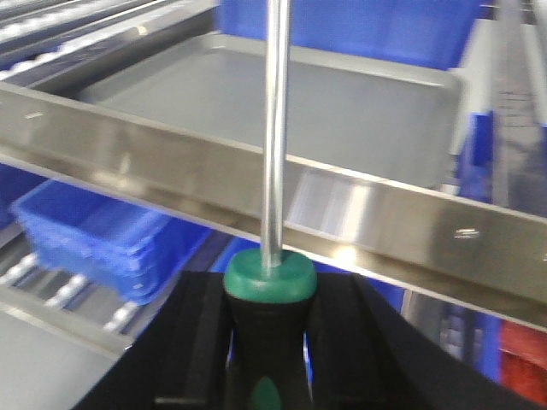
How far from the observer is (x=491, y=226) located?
276mm

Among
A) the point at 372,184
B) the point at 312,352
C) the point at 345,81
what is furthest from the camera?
the point at 345,81

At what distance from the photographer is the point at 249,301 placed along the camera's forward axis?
0.333 ft

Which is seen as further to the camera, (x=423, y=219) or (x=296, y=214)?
(x=296, y=214)

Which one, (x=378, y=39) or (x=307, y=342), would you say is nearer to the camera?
(x=307, y=342)

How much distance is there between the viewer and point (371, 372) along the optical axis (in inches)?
3.15

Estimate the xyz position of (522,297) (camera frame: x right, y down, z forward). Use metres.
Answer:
(0.174, 0.075, 0.300)

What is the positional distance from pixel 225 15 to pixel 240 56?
64 mm

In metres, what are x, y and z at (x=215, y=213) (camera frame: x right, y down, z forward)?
(-0.051, 0.020, 0.375)

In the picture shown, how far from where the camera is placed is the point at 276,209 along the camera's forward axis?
10.3 cm

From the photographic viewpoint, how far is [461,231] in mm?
288

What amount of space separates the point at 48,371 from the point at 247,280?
3.500ft

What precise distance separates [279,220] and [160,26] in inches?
22.79

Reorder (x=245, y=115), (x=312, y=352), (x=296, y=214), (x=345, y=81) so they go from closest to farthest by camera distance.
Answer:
1. (x=312, y=352)
2. (x=296, y=214)
3. (x=245, y=115)
4. (x=345, y=81)

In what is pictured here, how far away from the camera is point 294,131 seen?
417 millimetres

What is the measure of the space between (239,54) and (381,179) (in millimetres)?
352

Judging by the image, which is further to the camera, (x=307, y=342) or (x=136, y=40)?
(x=136, y=40)

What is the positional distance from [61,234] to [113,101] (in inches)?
19.26

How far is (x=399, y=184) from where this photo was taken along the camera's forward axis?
28.6cm

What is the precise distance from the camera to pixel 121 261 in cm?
82.3

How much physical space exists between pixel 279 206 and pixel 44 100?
360 mm

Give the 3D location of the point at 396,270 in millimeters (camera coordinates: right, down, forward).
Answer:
(95, 61, 330)

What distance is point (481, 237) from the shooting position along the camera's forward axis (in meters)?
0.284
